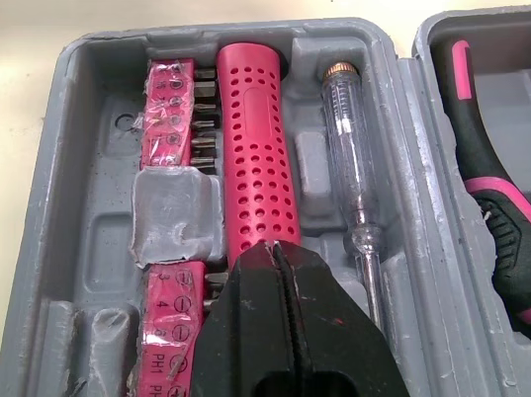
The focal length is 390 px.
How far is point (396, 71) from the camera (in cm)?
13.1
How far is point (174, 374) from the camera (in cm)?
10.3
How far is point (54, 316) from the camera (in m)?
0.112
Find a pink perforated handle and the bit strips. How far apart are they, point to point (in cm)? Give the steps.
Pink perforated handle: pixel (256, 154), depth ≈ 12.4 cm
Bit strips: pixel (172, 89), depth ≈ 13.8 cm
Offset across the image ≈ 3.9 cm
Depth offset = 13.8 - 12.4 = 1.4 cm
Distance = √(offset across the image² + depth offset²) = √(3.9² + 1.4²) = 4.1 cm
